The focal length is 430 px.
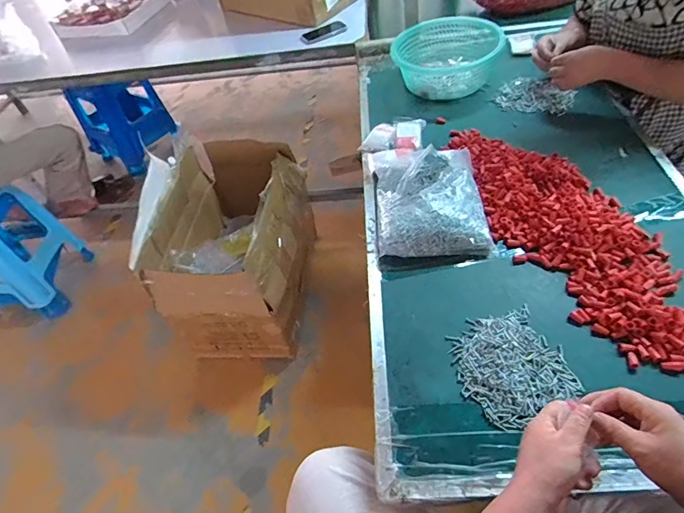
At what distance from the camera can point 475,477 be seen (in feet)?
1.741

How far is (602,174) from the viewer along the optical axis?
90.8 centimetres

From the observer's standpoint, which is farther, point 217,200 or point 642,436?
point 217,200

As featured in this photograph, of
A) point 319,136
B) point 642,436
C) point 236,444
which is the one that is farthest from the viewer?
point 319,136

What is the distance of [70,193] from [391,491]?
1902mm

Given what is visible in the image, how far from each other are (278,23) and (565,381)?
1.544 m

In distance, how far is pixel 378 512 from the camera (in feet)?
1.844

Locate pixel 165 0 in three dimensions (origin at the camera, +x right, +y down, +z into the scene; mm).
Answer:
(-739, -1069, 1828)

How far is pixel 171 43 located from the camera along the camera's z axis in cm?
192.3

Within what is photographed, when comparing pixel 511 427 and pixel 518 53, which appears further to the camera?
pixel 518 53

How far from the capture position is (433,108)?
1.094 m

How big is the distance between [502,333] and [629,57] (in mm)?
653

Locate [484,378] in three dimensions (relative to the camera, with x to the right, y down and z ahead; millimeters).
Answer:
(203, 173, 599)

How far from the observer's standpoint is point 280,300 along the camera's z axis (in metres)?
1.308

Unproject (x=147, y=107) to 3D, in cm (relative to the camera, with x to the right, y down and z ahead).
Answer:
(-104.6, -80.4, 234.4)

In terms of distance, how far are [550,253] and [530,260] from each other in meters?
0.036

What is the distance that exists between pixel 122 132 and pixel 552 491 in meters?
2.506

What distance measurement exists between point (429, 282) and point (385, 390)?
0.204 meters

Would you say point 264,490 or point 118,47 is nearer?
point 264,490

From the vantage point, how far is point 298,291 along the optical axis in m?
1.478

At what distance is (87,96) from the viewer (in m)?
2.111

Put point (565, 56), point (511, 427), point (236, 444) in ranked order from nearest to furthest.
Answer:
point (511, 427), point (565, 56), point (236, 444)

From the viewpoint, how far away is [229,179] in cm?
168.4
